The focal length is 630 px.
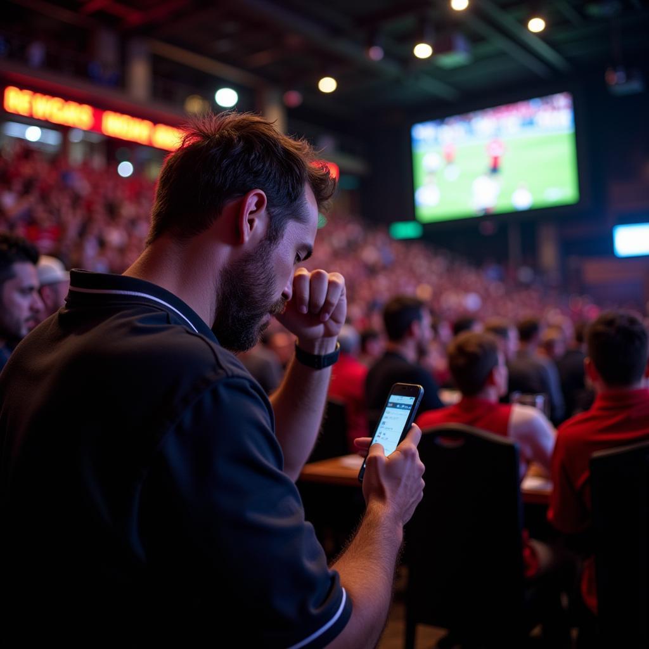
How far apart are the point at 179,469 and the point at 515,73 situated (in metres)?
17.5

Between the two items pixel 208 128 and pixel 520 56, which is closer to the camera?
pixel 208 128

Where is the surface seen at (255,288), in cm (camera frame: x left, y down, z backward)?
(11, -6, -103)

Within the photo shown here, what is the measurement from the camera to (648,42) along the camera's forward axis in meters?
14.5

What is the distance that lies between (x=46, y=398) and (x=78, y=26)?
49.2ft

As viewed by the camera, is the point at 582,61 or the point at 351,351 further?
the point at 582,61

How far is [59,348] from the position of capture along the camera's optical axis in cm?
90

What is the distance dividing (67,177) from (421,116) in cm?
648

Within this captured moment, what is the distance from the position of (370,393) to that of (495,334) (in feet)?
4.99

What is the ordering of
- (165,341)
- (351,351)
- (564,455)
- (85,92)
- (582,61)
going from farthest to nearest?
1. (582,61)
2. (85,92)
3. (351,351)
4. (564,455)
5. (165,341)

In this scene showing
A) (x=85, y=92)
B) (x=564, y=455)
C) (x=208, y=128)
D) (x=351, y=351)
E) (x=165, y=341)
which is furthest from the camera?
(x=85, y=92)

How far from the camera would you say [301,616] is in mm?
763

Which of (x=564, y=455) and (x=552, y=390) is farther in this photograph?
(x=552, y=390)

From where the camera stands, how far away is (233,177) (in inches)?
39.7

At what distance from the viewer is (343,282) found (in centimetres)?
145

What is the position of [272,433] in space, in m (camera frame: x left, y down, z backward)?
(0.07, 0.14, -0.82)

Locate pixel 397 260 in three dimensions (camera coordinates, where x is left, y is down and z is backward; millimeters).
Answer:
(-1969, -1713, -17016)

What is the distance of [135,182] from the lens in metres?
12.4

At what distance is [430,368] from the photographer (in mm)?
6488

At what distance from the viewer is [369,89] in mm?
17172

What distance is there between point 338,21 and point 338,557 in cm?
1317

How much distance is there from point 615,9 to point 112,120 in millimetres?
9452

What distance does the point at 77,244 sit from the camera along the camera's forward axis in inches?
275
